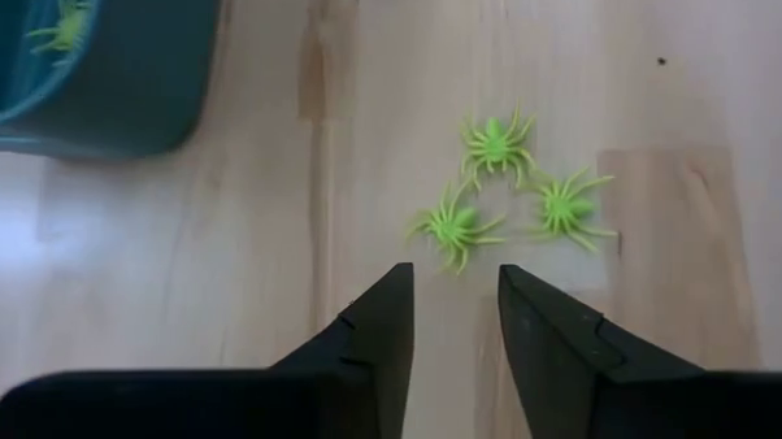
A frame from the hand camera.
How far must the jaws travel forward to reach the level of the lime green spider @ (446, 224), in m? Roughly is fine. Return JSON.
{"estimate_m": 0.04}
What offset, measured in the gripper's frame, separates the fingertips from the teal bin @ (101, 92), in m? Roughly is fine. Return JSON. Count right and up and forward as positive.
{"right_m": -0.10, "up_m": 0.05, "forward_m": 0.02}
